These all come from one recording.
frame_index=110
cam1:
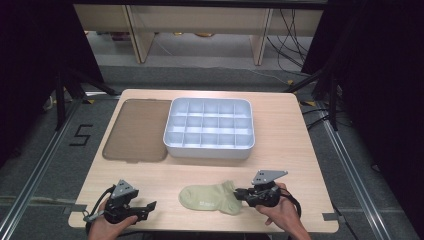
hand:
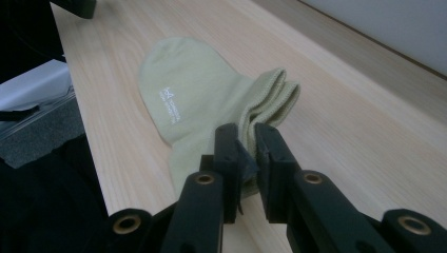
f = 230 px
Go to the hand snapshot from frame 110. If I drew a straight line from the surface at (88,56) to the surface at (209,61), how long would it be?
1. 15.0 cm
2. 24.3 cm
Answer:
1. 15.0 cm
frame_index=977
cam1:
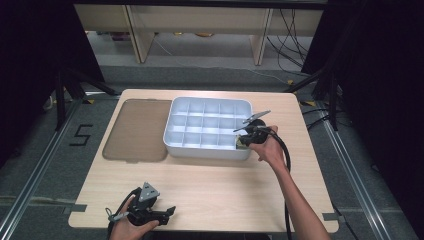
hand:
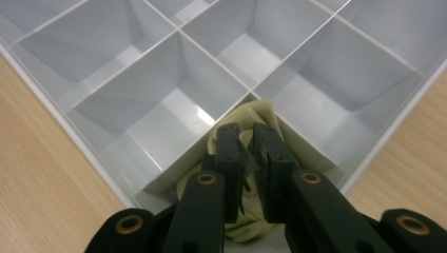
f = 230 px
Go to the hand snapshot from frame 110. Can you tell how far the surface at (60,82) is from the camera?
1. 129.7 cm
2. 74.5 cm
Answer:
1. 129.7 cm
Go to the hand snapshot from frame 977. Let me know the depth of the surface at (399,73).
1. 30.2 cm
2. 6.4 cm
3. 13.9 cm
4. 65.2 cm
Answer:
3. 13.9 cm
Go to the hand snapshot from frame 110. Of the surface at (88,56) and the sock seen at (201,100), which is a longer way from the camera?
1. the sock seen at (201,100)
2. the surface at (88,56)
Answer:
2. the surface at (88,56)
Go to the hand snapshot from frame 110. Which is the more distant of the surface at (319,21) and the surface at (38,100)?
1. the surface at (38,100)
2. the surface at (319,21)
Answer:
1. the surface at (38,100)
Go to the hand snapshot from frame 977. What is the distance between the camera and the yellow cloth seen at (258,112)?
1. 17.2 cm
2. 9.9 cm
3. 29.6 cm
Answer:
2. 9.9 cm
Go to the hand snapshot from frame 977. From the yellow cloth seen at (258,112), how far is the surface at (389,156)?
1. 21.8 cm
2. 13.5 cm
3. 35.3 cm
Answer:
2. 13.5 cm
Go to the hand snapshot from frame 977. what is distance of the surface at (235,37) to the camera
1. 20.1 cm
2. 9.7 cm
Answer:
1. 20.1 cm
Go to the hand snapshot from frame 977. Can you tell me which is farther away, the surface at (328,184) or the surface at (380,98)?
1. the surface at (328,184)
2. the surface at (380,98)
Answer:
2. the surface at (380,98)
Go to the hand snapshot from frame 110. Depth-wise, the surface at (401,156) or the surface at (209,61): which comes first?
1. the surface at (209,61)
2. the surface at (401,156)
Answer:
2. the surface at (401,156)
